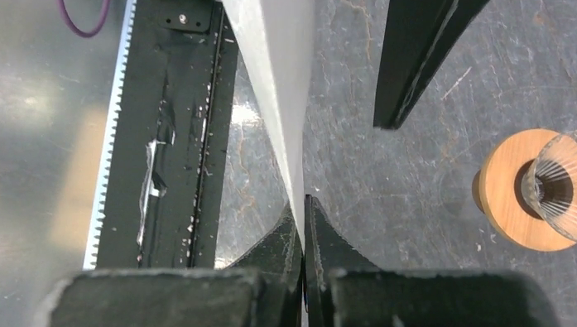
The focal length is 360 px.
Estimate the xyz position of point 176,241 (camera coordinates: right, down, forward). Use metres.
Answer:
(-0.142, 0.100, 0.465)

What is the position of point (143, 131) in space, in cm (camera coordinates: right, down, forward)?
(-18.9, -4.3, 47.9)

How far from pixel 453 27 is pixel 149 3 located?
19.88 inches

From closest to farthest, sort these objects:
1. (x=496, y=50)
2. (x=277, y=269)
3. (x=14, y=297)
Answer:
(x=277, y=269) < (x=14, y=297) < (x=496, y=50)

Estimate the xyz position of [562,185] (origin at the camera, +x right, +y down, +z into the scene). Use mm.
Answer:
(273, 21, 336)

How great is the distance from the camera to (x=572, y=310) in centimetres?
46.1

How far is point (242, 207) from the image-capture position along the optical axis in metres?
0.47

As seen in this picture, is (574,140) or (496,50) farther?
(496,50)

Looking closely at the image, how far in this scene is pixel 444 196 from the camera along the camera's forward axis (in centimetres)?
47.7

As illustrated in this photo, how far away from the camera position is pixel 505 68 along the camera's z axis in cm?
50.0

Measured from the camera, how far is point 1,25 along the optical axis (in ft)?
1.62

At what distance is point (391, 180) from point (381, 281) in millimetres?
465

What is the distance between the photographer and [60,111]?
1.580ft

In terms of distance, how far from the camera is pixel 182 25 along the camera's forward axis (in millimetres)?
491

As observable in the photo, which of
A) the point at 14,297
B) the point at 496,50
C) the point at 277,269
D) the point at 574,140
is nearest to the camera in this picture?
the point at 277,269

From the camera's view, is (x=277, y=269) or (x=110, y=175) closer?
(x=277, y=269)

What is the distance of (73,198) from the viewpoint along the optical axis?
469 mm

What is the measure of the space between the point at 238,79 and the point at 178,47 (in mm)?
92

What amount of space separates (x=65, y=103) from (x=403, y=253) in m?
0.49

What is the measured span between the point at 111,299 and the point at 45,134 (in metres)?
0.54

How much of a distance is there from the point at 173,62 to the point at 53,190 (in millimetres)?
225

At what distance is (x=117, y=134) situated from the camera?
47.8 cm
